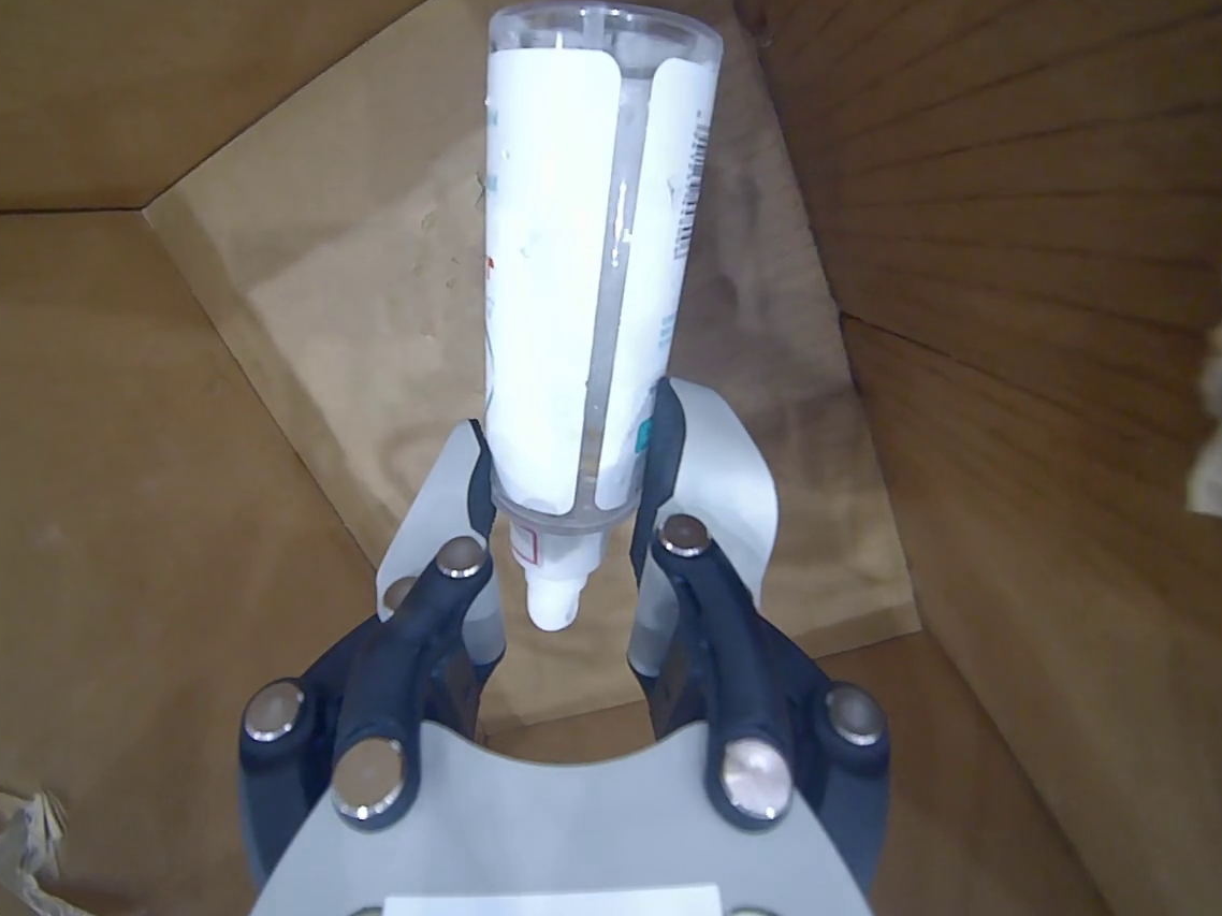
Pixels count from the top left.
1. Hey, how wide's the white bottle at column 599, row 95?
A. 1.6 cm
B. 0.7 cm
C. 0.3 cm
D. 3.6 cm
D.
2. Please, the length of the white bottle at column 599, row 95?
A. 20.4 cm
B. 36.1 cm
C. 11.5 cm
C.
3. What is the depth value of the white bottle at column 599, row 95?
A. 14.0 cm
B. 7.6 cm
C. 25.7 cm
B.
